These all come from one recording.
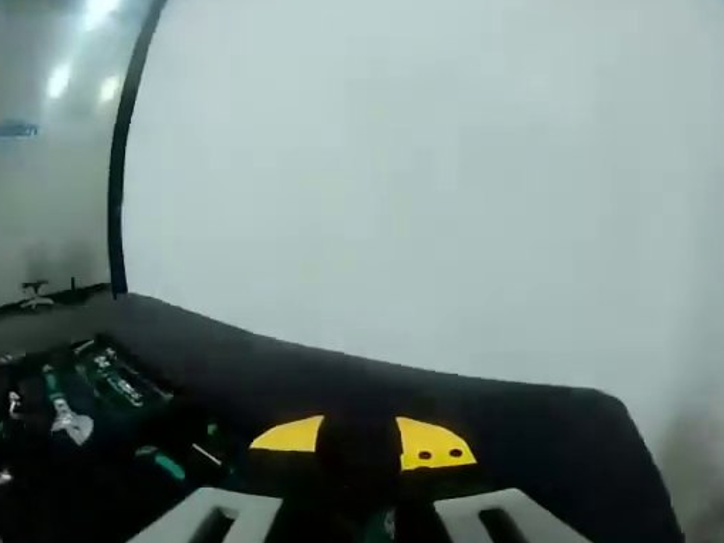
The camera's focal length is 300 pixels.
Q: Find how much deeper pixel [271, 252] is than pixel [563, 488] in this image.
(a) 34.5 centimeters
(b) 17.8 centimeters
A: (a) 34.5 centimeters
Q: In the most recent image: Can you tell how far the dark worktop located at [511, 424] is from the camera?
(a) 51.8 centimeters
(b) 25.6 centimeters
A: (b) 25.6 centimeters
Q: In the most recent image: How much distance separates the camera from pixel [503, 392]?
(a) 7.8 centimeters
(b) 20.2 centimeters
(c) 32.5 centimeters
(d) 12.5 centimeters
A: (c) 32.5 centimeters
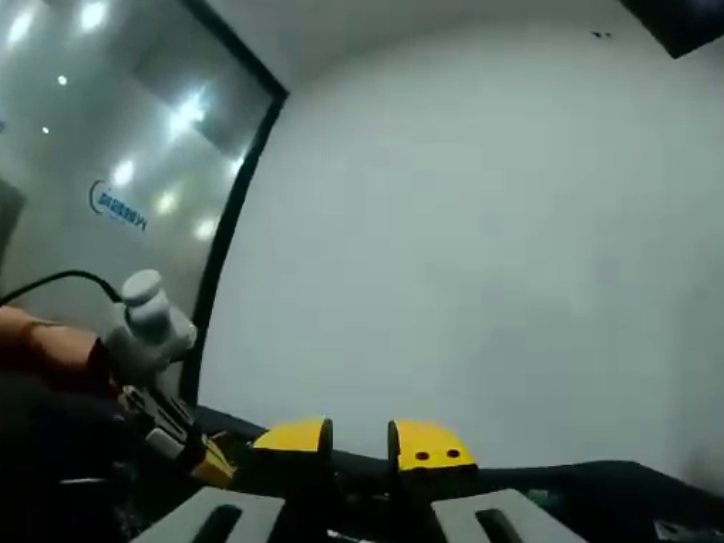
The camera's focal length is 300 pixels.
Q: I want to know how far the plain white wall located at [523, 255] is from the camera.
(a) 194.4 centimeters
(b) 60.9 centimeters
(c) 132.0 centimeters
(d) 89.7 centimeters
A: (b) 60.9 centimeters
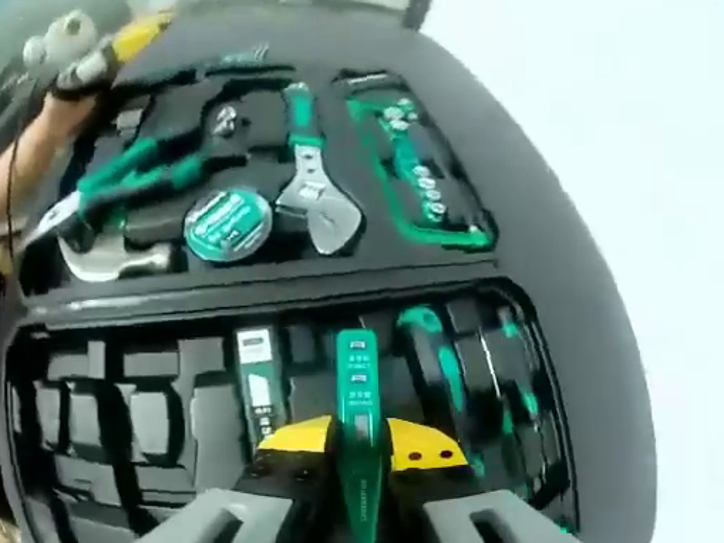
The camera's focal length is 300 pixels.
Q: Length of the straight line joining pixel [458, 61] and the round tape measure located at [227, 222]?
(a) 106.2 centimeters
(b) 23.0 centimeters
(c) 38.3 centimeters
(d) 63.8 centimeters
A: (d) 63.8 centimeters
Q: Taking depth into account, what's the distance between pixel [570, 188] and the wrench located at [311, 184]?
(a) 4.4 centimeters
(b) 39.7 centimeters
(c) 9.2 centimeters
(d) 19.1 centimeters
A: (b) 39.7 centimeters
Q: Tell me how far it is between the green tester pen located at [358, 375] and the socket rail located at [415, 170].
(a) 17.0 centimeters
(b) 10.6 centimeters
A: (a) 17.0 centimeters
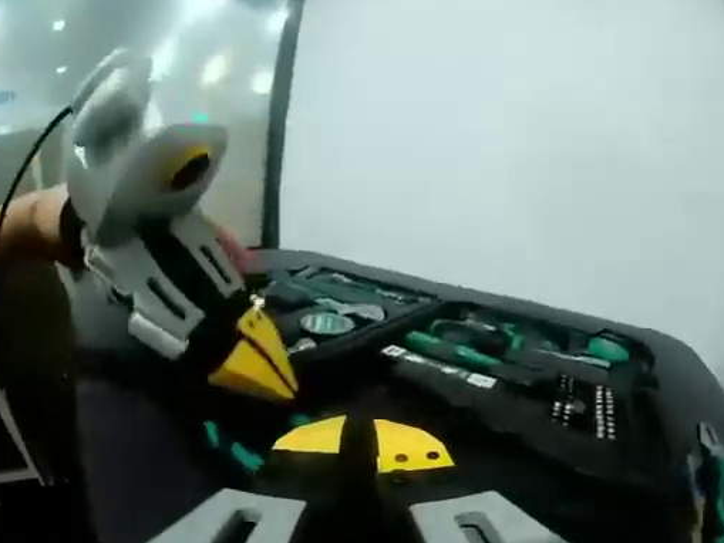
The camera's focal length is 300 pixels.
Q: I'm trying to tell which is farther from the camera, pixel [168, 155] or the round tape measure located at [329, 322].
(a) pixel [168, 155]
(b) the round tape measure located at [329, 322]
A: (b) the round tape measure located at [329, 322]
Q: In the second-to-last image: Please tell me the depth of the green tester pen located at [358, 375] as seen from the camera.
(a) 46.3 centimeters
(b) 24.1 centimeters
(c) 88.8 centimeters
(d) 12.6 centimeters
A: (d) 12.6 centimeters
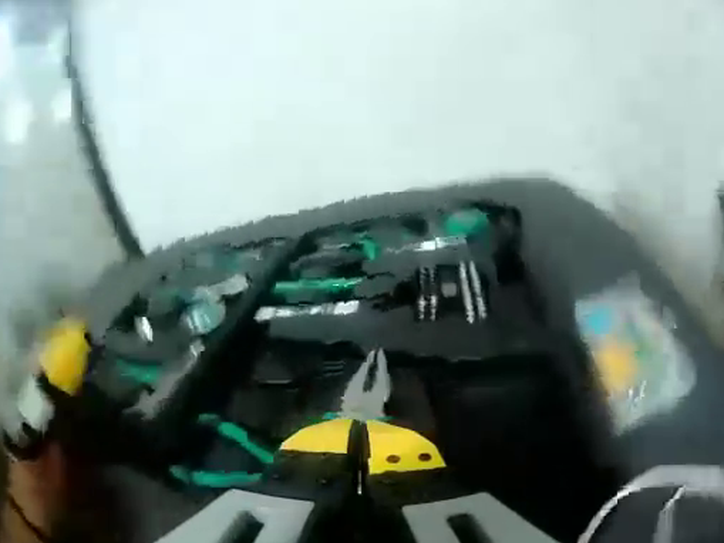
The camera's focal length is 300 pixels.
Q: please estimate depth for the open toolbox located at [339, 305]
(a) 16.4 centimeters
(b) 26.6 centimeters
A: (b) 26.6 centimeters
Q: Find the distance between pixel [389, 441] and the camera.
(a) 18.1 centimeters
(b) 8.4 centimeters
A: (b) 8.4 centimeters
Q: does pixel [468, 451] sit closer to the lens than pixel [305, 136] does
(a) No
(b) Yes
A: (b) Yes
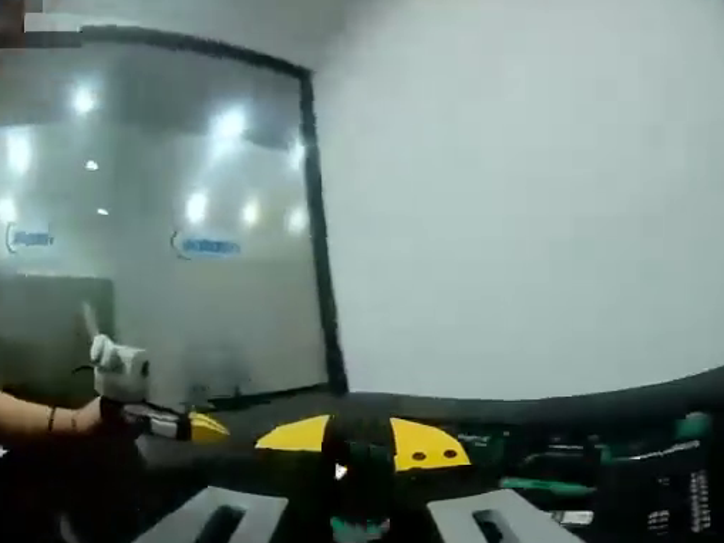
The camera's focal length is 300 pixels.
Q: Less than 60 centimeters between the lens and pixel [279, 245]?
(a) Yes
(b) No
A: (b) No
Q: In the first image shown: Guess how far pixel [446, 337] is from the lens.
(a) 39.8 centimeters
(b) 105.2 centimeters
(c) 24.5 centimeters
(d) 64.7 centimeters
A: (a) 39.8 centimeters
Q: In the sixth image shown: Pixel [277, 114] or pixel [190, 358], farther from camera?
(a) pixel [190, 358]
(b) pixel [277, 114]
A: (b) pixel [277, 114]
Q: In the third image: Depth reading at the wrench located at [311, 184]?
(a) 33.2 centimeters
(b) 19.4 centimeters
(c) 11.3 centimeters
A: (b) 19.4 centimeters
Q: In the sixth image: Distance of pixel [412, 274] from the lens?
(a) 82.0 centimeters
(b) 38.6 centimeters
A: (a) 82.0 centimeters
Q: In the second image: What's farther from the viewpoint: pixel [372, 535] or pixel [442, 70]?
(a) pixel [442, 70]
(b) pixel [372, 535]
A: (a) pixel [442, 70]
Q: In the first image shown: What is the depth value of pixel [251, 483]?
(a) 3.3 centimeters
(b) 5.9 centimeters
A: (b) 5.9 centimeters
